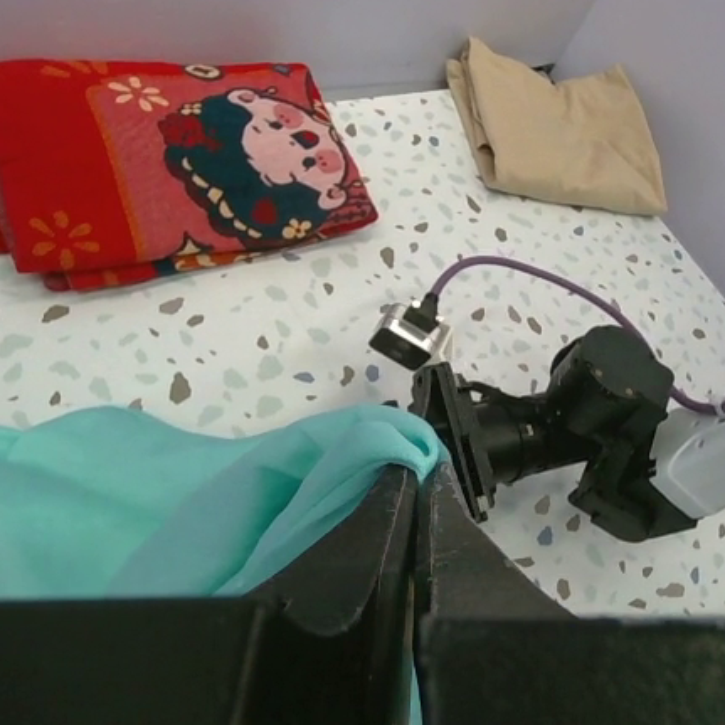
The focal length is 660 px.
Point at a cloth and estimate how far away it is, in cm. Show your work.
Position in the image: (569, 140)
Edge pixels: (459, 110), (655, 147)
Span in the image = sqrt((655 - 459)**2 + (147 - 110)**2) = 199 px
True span ~ 24.8 cm
Distance = focal length * true span / span in the image = 660 * 24.8 / 199 = 82.3 cm
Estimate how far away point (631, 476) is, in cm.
44.2
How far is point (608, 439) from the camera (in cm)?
43.9
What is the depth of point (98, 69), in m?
0.520
